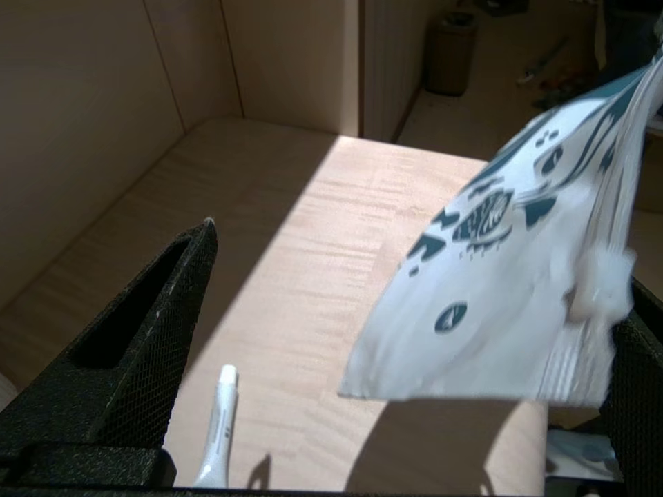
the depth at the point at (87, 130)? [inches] 13.7
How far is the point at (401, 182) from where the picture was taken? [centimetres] 39.1
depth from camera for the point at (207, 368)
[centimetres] 27.5
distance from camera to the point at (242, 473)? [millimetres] 231
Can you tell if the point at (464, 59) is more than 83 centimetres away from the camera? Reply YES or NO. YES
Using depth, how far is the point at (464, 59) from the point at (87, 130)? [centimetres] 175.9
